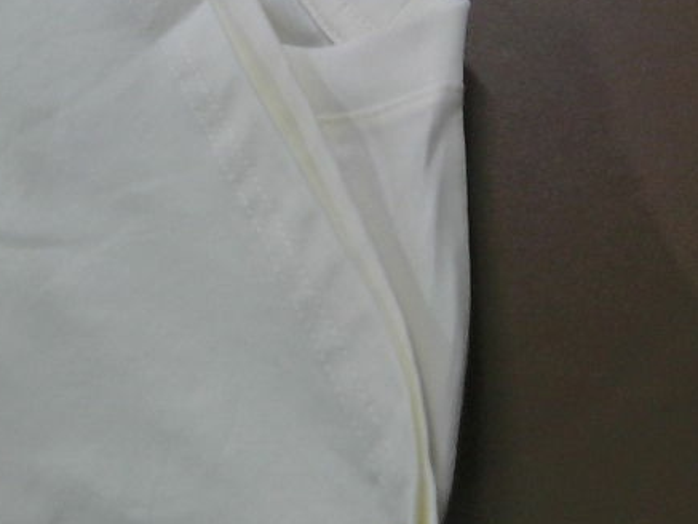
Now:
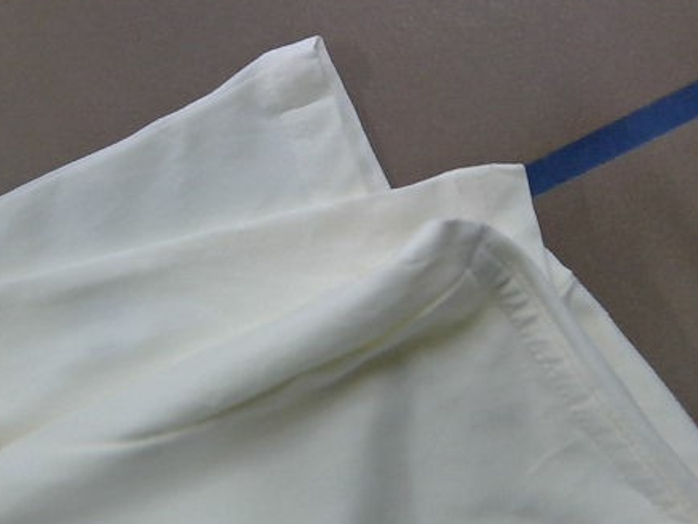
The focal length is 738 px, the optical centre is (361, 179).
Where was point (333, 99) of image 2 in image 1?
out of view
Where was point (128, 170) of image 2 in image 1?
out of view
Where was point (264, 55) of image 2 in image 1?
out of view
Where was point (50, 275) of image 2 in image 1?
out of view
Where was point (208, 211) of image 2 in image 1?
out of view
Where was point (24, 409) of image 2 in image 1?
out of view
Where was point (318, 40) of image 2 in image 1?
out of view
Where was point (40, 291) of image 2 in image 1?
out of view
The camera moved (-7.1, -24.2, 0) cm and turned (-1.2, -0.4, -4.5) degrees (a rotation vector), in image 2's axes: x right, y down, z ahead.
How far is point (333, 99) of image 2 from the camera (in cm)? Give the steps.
In image 1: out of view, so can't triangulate
Depth ≈ 23.1 cm
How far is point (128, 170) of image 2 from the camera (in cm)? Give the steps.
In image 1: out of view, so can't triangulate
Depth ≈ 24.3 cm
